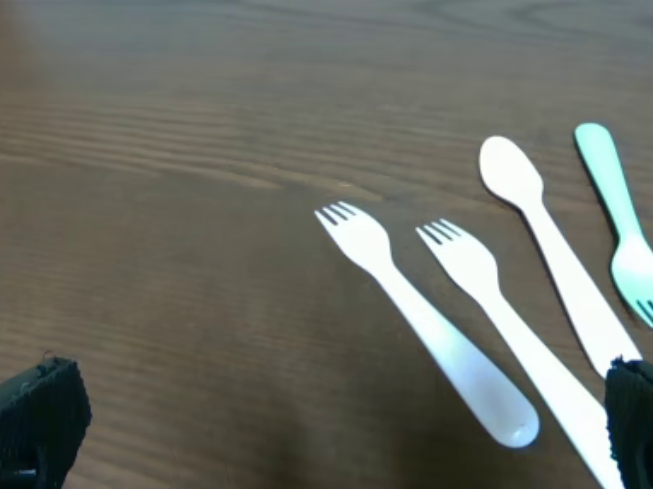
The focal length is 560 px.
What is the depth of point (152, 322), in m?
0.269
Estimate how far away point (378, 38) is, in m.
0.461
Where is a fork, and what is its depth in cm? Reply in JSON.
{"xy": [496, 400], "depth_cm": 23.5}
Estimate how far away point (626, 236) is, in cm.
29.3
